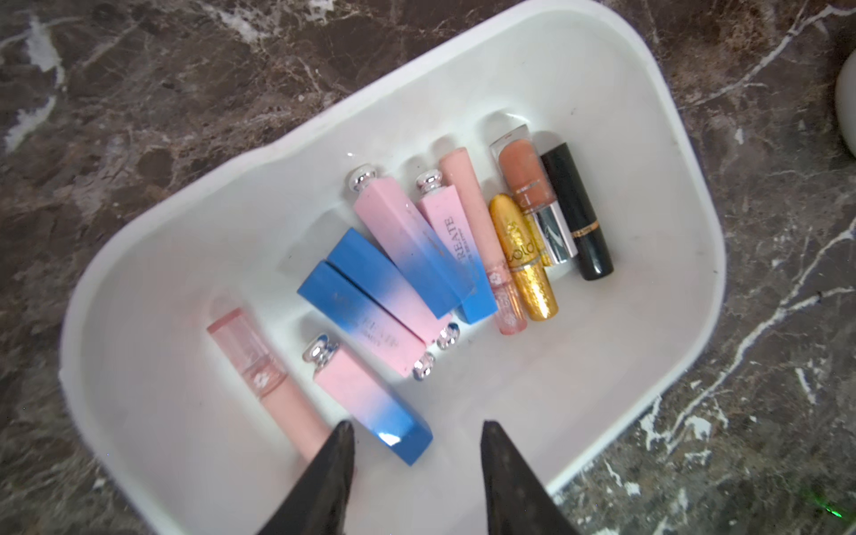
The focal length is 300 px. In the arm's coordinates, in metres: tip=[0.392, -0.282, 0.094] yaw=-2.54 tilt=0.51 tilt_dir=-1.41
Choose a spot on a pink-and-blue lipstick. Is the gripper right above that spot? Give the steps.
Pink-and-blue lipstick: pixel (365, 399)
Going straight down, the gripper lands at: (390, 367)
Offset right in the image ≈ -0.013 m
Offset up in the image ≈ -0.015 m
Image right, in the arm's axes = (cos(yaw), sin(yaw)) = (cos(-2.54), sin(-2.54)) = (-0.824, -0.566)
Image up, in the arm's axes = (-sin(yaw), cos(yaw)) = (0.566, -0.824)
Move = offset right × image right + offset up × image up = -0.013 × (-0.824, -0.566) + (-0.015) × (0.566, -0.824) = (0.002, 0.020) m
Target = tip + move = (0.392, -0.282) + (0.002, 0.020) = (0.394, -0.262) m
Distance to move = √(0.002² + 0.020²) = 0.02010 m
Lined up (within 0.02 m)? 0.02010 ≥ 0.02, so no
